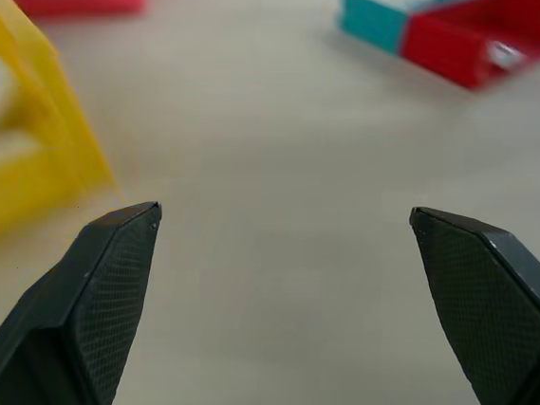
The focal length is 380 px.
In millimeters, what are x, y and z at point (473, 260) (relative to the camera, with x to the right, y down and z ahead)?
(40, 12, 75)

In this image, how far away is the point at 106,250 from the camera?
67 mm

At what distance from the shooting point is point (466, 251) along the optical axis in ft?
0.255

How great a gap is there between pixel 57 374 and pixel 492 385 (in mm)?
75

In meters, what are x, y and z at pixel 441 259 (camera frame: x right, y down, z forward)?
(0.040, 0.013, 0.089)

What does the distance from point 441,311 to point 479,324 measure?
0.052 ft

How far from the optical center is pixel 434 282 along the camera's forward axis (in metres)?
0.093

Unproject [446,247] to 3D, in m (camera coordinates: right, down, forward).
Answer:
(0.040, 0.010, 0.087)

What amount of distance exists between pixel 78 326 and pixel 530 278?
0.245 feet

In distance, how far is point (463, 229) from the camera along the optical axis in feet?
0.261

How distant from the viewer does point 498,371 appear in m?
0.068

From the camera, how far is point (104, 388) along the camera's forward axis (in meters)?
0.066

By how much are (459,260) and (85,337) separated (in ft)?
0.242

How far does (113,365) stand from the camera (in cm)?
6.9

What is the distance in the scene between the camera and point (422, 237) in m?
0.101

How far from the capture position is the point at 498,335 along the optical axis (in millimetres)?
68
